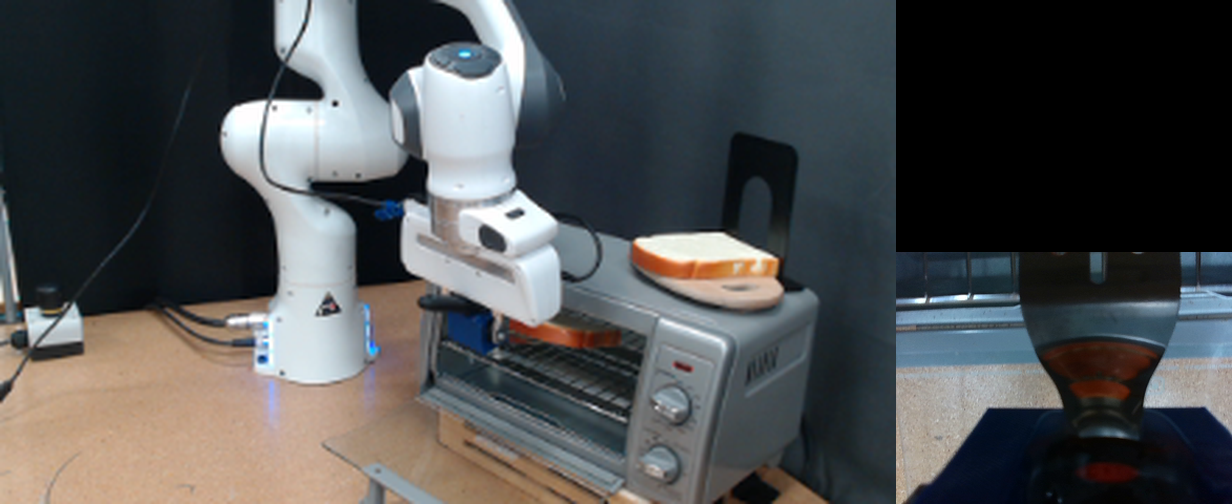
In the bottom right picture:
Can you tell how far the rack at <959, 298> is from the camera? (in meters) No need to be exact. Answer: About 0.13m from the camera.
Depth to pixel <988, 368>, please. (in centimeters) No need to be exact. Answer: About 20cm from the camera.
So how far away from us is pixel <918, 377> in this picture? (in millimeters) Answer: Depth: 270mm.
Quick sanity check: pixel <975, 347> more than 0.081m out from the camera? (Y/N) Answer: Y
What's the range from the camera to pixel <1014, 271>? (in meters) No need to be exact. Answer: The depth is 0.13m.
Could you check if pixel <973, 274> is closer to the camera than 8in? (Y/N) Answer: Y
